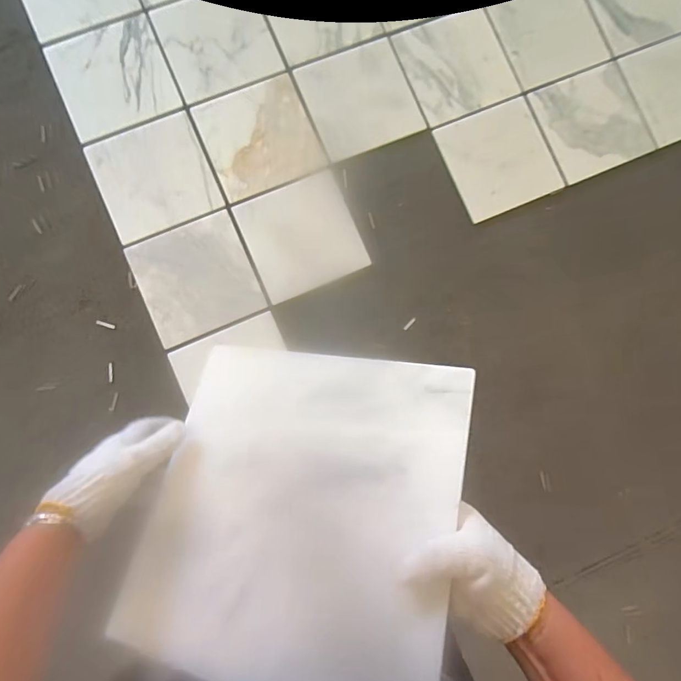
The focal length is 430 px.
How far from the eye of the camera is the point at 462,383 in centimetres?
40.7

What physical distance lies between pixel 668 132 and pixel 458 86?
76.8 cm

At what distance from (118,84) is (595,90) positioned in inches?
54.25

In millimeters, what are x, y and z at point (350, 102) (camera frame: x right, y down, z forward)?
(29, -685, 1232)

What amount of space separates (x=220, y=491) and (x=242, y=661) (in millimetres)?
143

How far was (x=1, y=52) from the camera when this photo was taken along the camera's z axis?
3.842 ft

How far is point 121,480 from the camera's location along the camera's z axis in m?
0.40

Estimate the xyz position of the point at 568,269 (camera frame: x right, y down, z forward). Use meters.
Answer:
(0.685, -0.214, 1.274)

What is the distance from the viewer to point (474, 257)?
1.29m

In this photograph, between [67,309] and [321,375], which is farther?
[67,309]

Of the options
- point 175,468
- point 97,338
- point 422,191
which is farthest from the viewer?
point 422,191

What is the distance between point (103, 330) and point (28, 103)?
0.65 meters

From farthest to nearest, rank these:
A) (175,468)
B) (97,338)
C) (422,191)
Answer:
(422,191) > (97,338) > (175,468)

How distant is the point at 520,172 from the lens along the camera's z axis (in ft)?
4.11

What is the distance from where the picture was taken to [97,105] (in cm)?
116.8

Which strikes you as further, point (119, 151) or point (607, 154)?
point (607, 154)

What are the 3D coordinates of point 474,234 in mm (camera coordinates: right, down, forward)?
(400, -316, 1271)

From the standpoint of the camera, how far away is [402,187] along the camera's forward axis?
48.82 inches

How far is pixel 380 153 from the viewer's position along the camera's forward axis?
121.6 cm

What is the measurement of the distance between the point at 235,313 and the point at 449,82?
90.9cm

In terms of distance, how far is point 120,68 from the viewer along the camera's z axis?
1179mm

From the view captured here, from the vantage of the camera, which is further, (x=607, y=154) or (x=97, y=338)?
(x=607, y=154)

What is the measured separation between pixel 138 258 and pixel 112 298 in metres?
0.12
